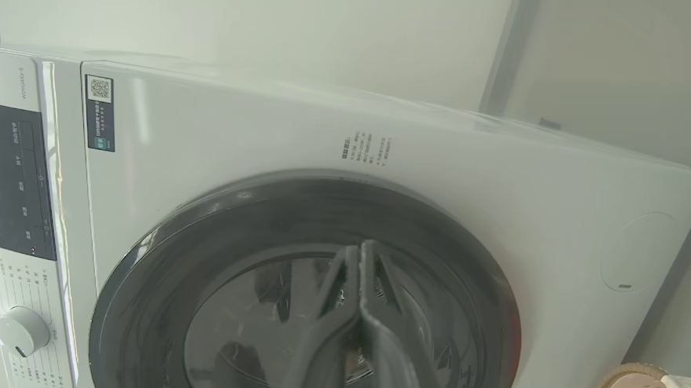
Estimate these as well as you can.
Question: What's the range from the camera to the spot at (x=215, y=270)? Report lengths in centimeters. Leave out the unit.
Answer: 37.5

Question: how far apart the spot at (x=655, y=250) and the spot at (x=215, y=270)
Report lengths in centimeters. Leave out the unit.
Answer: 50.0

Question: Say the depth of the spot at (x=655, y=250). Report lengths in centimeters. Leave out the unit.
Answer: 44.1

